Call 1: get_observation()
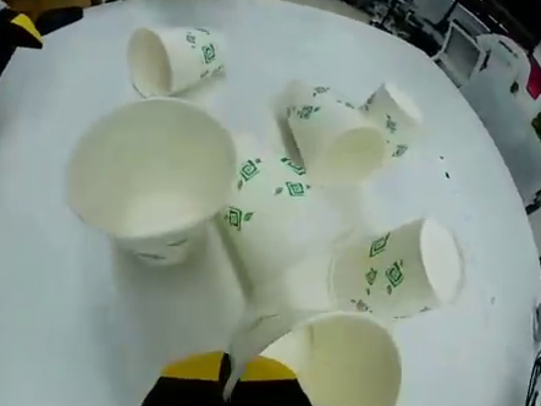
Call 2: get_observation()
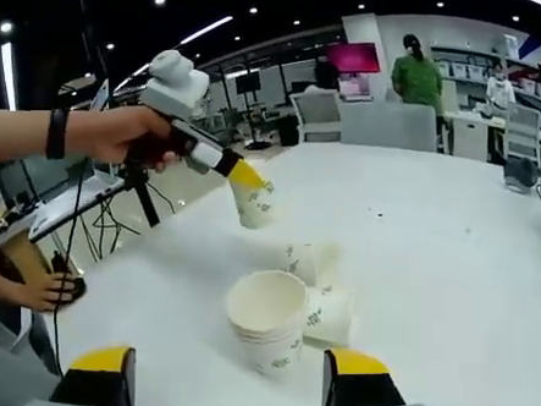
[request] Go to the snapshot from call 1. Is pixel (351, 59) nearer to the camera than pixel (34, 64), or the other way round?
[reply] pixel (34, 64)
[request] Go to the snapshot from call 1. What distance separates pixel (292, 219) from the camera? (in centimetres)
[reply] 13.6 cm
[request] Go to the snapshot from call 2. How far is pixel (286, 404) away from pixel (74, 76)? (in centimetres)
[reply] 514.8 cm
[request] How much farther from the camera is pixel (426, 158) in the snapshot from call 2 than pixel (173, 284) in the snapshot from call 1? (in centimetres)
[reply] 68.5 cm
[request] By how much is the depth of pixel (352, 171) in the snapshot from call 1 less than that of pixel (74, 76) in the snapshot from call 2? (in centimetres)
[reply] 294.9 cm
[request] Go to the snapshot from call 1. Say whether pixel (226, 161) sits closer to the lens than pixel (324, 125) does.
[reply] yes
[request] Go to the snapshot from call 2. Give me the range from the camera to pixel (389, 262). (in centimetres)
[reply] 38.0 cm
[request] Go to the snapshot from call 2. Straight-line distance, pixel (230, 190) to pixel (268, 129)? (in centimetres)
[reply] 415.7 cm
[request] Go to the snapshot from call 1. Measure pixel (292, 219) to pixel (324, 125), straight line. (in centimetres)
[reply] 8.9 cm
